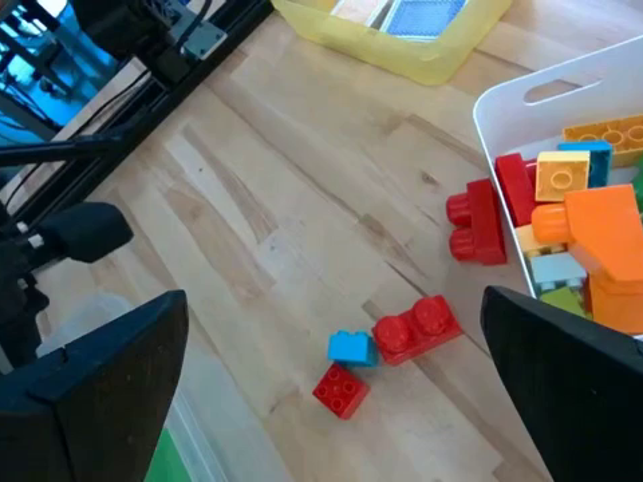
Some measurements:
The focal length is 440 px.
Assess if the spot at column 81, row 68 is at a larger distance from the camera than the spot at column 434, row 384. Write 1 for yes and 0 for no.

1

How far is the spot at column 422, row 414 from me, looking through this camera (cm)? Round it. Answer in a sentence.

It's about 33 centimeters away.

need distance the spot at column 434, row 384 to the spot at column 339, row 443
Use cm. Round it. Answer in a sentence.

I get 9 centimeters.

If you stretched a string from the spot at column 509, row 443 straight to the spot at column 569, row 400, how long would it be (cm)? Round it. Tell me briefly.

Best guess: 26 centimeters.

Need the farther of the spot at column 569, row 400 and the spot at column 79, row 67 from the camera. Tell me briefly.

Probably the spot at column 79, row 67.

